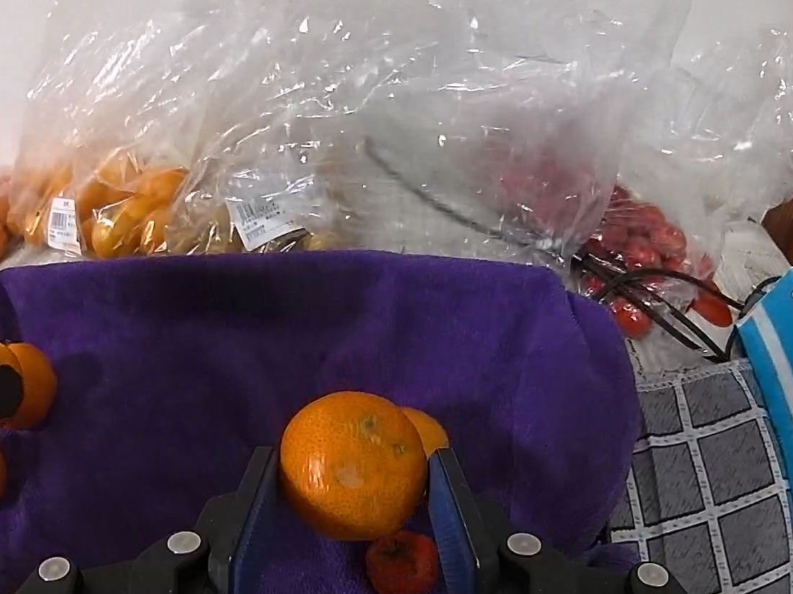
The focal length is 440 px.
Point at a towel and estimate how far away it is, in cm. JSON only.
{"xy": [273, 347], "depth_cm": 19.7}
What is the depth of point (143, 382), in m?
0.194
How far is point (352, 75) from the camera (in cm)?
16.5
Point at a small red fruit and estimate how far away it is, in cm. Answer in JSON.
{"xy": [401, 564], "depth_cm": 12.6}
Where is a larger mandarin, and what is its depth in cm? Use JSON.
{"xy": [352, 465], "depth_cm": 10.4}
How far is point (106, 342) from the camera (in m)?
0.210
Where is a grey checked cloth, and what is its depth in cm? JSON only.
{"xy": [704, 490], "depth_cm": 14.1}
